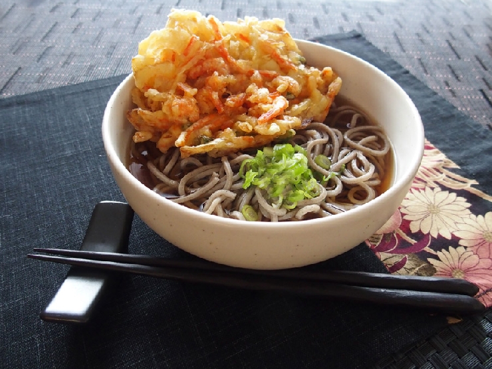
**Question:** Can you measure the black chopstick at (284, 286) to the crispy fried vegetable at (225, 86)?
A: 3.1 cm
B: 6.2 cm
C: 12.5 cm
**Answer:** C

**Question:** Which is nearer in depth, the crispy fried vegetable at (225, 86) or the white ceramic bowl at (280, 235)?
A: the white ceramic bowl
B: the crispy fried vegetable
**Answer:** A

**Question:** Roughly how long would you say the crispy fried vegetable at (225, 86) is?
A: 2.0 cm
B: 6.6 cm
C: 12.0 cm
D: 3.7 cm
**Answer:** C

